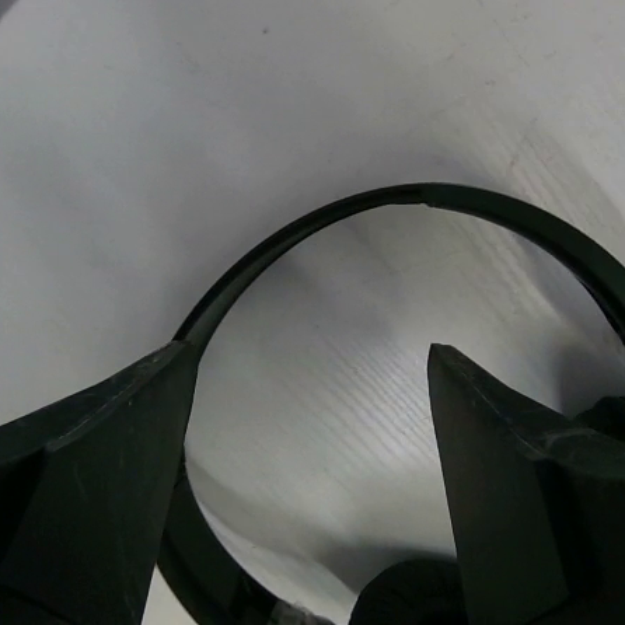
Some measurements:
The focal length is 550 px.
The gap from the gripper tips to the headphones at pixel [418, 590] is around 104mm.
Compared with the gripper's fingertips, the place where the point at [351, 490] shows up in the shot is lower.
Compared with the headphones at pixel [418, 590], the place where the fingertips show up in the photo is higher.
